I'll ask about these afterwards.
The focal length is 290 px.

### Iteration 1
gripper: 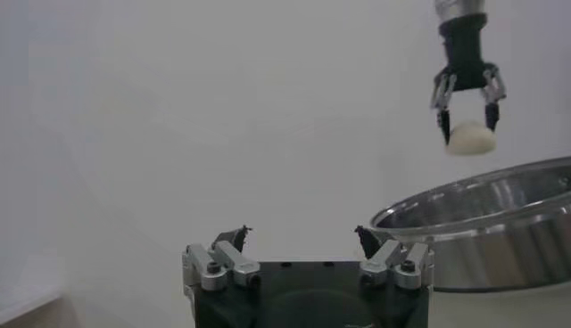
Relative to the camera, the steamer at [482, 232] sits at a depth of 281 millimetres.
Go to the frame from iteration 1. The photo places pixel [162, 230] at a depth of 668 millimetres.

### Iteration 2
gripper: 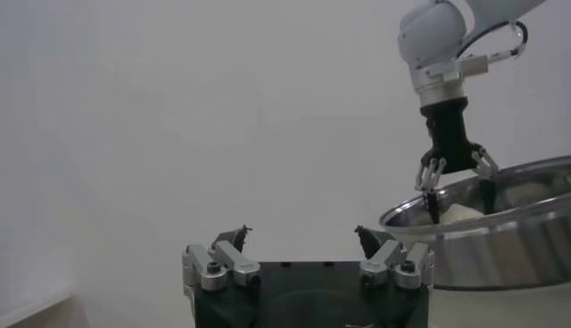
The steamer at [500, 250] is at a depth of 277 millimetres.
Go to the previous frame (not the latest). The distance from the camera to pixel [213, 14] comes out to 673 millimetres.

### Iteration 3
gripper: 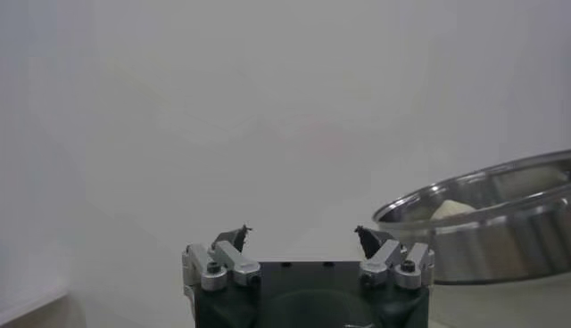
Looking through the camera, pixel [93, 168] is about 663 millimetres away.
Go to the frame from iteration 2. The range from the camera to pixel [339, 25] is 697 millimetres.
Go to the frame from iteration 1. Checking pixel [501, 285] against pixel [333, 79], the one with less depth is pixel [501, 285].
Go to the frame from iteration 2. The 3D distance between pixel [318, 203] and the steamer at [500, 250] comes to 436 millimetres.
